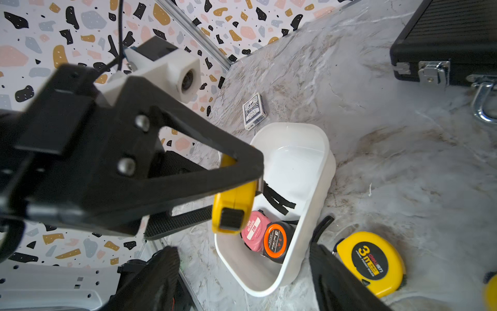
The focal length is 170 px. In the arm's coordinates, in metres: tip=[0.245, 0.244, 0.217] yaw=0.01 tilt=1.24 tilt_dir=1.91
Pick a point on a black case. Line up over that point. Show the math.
Black case: at (449, 31)
Going straight down, the gripper lands at: (361, 278)
Error right in the image ≈ 0.181 m
Error up in the image ≈ 0.199 m
Image right, in the arm's axes = (cos(yaw), sin(yaw)) = (cos(0.01), sin(0.01)) = (1.000, 0.010)
Image up, in the arm's axes = (-sin(yaw), cos(yaw)) = (-0.010, 1.000)
Move = error right * image right + error up * image up = 0.181 * (1.000, 0.010) + 0.199 * (-0.010, 1.000) = (0.179, 0.201) m
Goal = tip + move = (0.245, 0.244) + (0.179, 0.201) = (0.424, 0.445) m
Distance to move = sqrt(0.179^2 + 0.201^2) = 0.269 m
Lined up before the move (within 0.02 m)? 0.269 >= 0.02, so no
